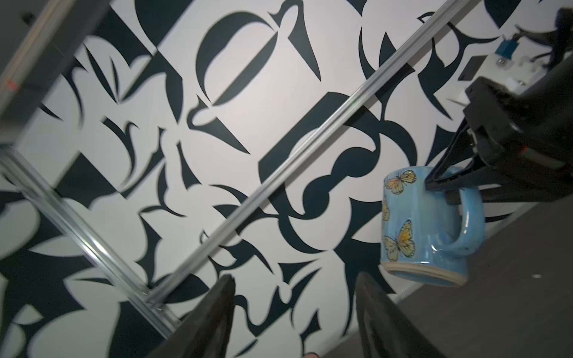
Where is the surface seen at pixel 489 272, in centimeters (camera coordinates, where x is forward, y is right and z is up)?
(38.4, 37.9, -18.1)

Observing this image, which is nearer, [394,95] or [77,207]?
[394,95]

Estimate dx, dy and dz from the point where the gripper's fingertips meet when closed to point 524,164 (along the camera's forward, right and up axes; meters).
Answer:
(0.037, 0.153, 0.055)

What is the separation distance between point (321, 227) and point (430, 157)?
302 millimetres

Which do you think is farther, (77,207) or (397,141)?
(77,207)

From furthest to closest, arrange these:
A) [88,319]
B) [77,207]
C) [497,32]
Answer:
[77,207] → [88,319] → [497,32]

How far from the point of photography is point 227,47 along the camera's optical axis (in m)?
0.46

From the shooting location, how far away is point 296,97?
0.46 m

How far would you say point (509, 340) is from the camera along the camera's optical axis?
0.30 m

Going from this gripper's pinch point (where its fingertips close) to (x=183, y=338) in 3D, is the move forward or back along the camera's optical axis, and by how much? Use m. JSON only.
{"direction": "back", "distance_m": 0.036}

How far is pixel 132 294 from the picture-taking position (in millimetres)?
539

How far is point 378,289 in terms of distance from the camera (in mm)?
81

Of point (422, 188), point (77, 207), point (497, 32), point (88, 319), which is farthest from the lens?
point (77, 207)

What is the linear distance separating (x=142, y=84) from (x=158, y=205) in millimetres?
282

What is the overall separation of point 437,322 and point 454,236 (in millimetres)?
304

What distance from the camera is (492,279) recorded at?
372 millimetres

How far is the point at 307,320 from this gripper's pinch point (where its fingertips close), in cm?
55.5

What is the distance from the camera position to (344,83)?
453 mm

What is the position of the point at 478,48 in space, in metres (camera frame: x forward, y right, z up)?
(0.436, 0.406, 0.253)

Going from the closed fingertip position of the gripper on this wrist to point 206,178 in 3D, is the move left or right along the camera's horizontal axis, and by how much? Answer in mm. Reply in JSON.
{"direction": "left", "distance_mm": 215}

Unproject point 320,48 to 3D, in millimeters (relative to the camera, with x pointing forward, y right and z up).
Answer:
(446, 62, 258)

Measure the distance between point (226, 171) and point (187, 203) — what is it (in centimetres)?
13.1

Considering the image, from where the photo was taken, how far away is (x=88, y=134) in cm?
50.5

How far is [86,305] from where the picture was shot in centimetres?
48.6

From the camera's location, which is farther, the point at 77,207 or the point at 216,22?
the point at 77,207

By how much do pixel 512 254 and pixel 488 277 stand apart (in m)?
0.06

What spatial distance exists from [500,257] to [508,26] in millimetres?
453
